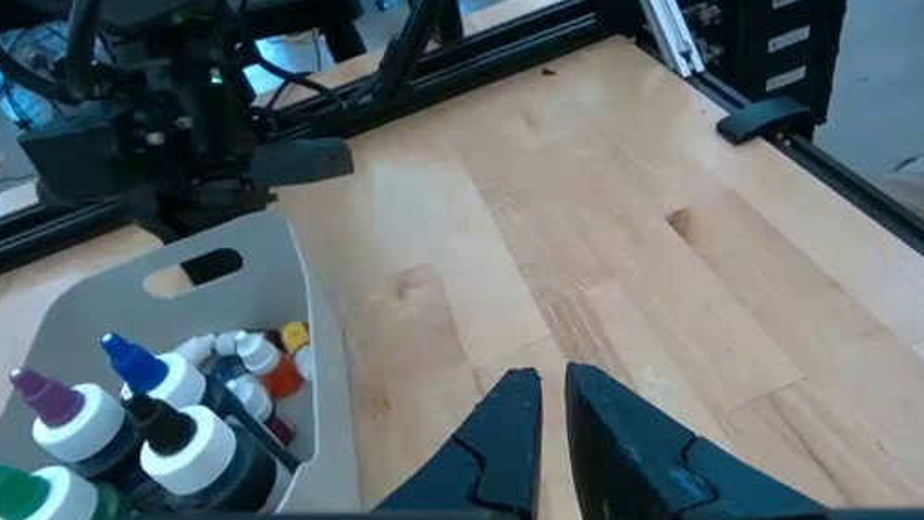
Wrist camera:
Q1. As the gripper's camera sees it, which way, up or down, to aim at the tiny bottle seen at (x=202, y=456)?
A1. Down

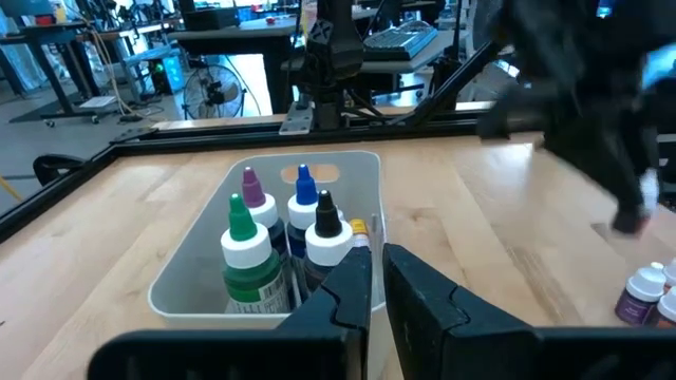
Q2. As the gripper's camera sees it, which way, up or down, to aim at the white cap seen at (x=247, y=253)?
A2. Down

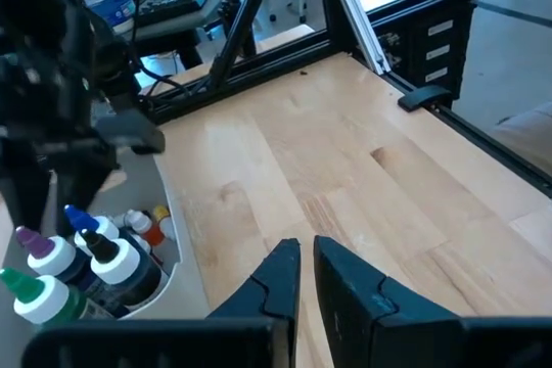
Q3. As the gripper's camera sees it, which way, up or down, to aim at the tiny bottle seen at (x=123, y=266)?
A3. Down

